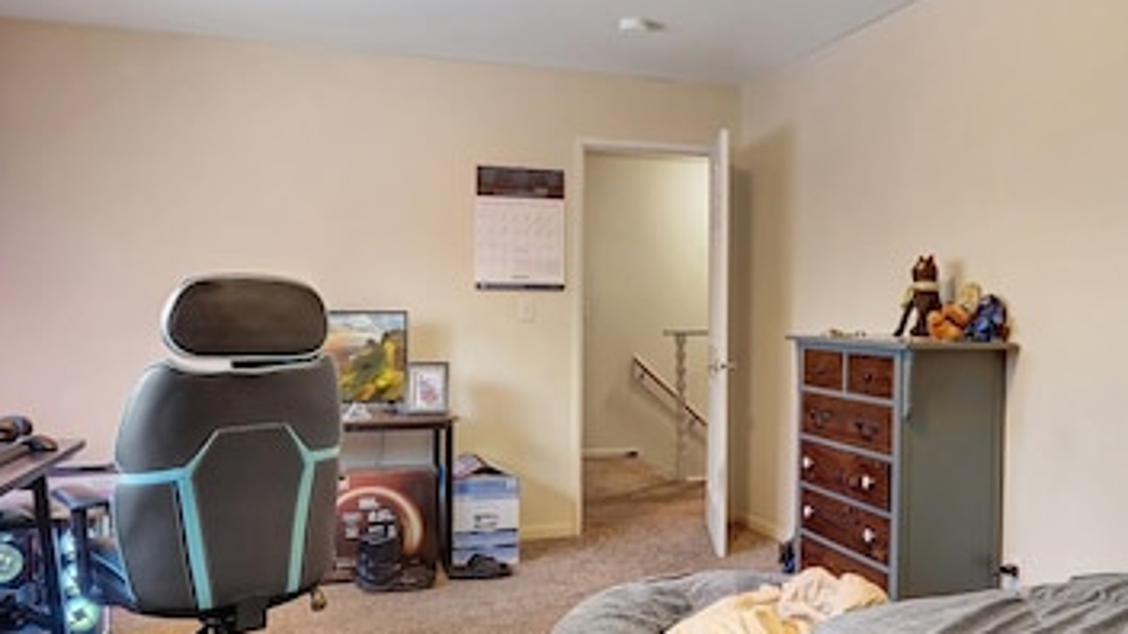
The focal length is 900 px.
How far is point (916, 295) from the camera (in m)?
3.400
